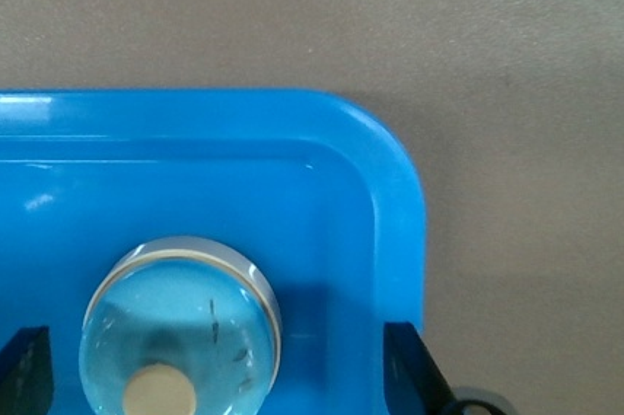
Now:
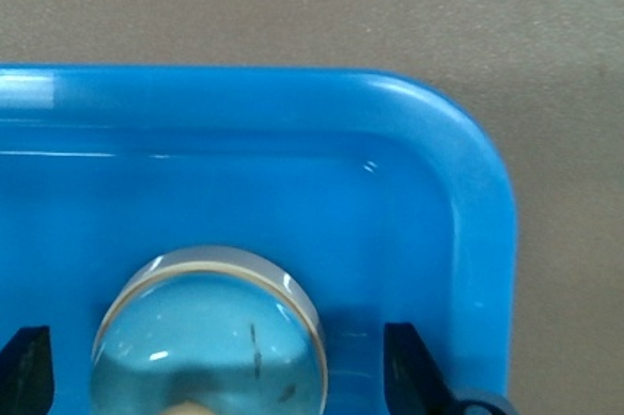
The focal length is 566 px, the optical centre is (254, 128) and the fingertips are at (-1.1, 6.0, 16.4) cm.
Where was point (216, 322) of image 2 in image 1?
[183, 298]
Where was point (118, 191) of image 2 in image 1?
[104, 191]
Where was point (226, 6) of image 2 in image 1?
[189, 32]
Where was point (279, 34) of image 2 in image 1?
[234, 55]
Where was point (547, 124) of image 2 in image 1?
[463, 127]
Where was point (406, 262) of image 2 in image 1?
[341, 245]
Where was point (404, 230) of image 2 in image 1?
[340, 219]
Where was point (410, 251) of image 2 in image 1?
[344, 236]
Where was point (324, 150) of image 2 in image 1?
[272, 154]
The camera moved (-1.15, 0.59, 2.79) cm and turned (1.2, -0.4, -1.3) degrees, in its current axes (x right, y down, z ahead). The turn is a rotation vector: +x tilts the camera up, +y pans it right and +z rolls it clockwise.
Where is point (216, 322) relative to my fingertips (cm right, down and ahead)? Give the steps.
Match in image 1: (183, 298)
Lens distortion: small
Corrected for the turn = (183, 298) rotated by (-1.2, 0.4, 1.3) degrees = (183, 309)
Parallax in x = 183 - 216 = -33 px
Pixels from centre = 183 - 254 = -71 px
Depth = (focal length · move right - pixels from centre · move ahead) / parallax = (566 · (-1.15) - (-71) · 2.79) / (-33) = (-650.9 - (-198.09)) / (-33) = -452.81 / (-33) = 13.7 cm
Right of the camera = (x - centre x) · depth / focal length = (216 - 254) · 13.7 / 566 = -0.9 cm
Down from the camera = (y - centre y) · depth / focal length = (322 - 128) · 13.7 / 566 = 4.7 cm
From the fingertips = (right, down, depth) - fingertips = (-0.9, 4.7, 13.7) - (-1.1, 6.0, 16.4) = (0.2, -1.3, -2.7) cm
Would the fingertips close on that exact spot? maybe
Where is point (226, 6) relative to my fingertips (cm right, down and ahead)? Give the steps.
Match in image 1: (189, 32)
Lens distortion: small
Corrected for the turn = (189, 32) rotated by (-1.2, 0.4, 1.3) degrees = (195, 43)
Parallax in y = 43 - 6 = 37 px
Pixels from centre = 43 - 128 = -85 px
Depth = (focal length · move down - pixels from centre · move ahead) / parallax = (566 · 0.59 - (-85) · 2.79) / 37 = (333.94 - (-237.15)) / 37 = 571.09 / 37 = 15.4 cm
Right of the camera = (x - centre x) · depth / focal length = (226 - 254) · 15.4 / 566 = -0.8 cm
Down from the camera = (y - centre y) · depth / focal length = (6 - 128) · 15.4 / 566 = -3.3 cm
From the fingertips = (right, down, depth) - fingertips = (-0.8, -3.3, 15.4) - (-1.1, 6.0, 16.4) = (0.3, -9.3, -1.0) cm
Would the fingertips close on that exact spot? no
